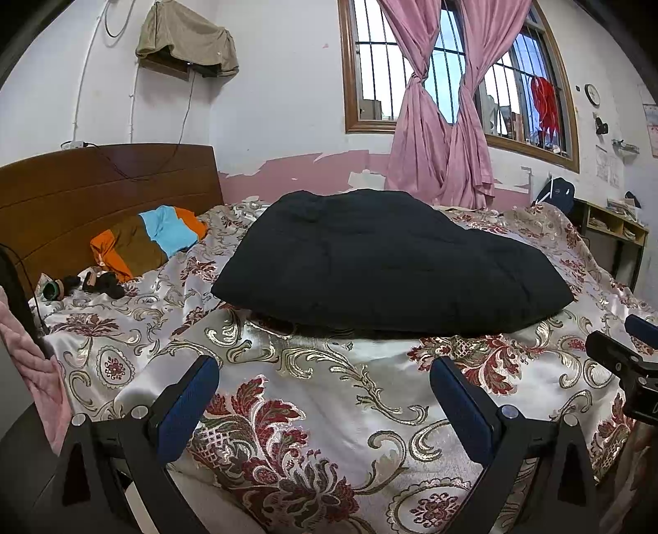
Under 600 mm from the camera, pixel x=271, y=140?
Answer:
no
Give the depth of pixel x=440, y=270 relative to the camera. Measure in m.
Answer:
0.288 m
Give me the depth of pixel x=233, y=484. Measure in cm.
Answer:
13.4 cm
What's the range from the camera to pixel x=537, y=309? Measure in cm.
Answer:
27.3 cm
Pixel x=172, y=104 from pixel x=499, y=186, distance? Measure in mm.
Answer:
1993 mm
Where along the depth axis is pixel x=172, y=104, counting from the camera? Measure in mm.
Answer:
1023 mm
